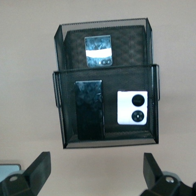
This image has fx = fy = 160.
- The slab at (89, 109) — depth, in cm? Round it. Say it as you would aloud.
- forty-one centimetres
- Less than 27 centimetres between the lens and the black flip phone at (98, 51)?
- no
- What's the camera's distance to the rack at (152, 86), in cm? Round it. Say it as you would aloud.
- forty centimetres
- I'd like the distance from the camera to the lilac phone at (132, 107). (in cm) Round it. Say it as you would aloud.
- thirty-nine centimetres
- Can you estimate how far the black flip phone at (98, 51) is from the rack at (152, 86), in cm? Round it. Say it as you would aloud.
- eighteen centimetres
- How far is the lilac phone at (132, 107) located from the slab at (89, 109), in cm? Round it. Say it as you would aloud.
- eleven centimetres
